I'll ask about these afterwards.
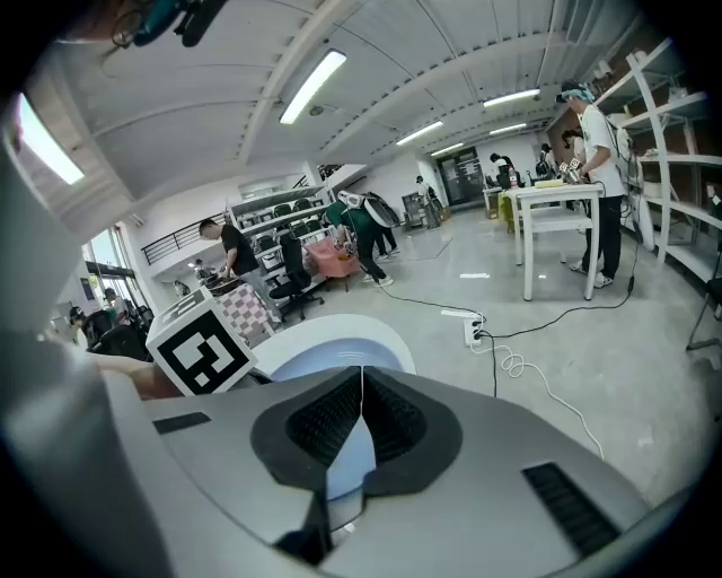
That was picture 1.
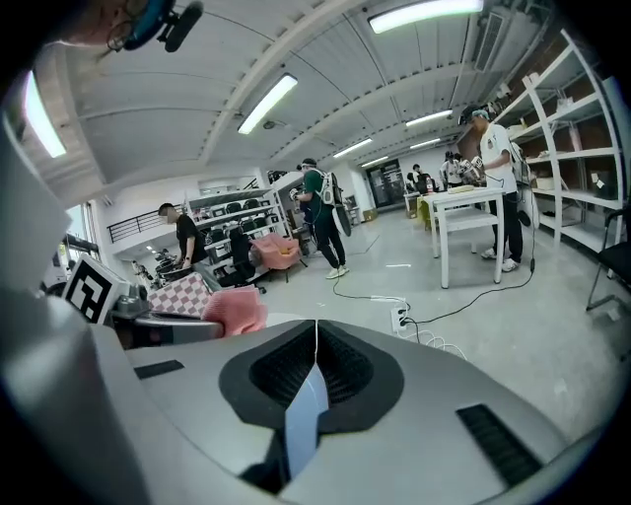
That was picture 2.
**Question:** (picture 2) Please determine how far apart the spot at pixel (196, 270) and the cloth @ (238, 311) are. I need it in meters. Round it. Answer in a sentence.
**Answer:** I'd say 1.9m.

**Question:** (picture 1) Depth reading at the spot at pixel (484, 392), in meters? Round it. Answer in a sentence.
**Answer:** It's about 0.6m away.

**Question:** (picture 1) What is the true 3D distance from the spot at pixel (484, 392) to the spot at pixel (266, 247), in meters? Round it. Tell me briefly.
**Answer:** approx 3.0m

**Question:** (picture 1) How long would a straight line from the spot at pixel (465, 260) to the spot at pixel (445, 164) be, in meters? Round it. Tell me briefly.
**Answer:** Approximately 4.7m.

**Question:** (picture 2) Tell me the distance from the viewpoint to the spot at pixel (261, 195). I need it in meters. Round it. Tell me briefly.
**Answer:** Depth: 3.5m.

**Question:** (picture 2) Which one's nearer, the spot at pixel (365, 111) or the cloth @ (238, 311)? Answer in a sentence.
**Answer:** The nearer one is the cloth @ (238, 311).

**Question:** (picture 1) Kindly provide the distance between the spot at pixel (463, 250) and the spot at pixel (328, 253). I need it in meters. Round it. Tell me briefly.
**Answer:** Straight line: 2.1m.

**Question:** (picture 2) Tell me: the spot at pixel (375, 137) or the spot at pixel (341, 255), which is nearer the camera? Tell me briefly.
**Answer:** The spot at pixel (341, 255).

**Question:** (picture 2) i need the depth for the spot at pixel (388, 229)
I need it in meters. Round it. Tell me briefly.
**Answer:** 3.6m from the camera.

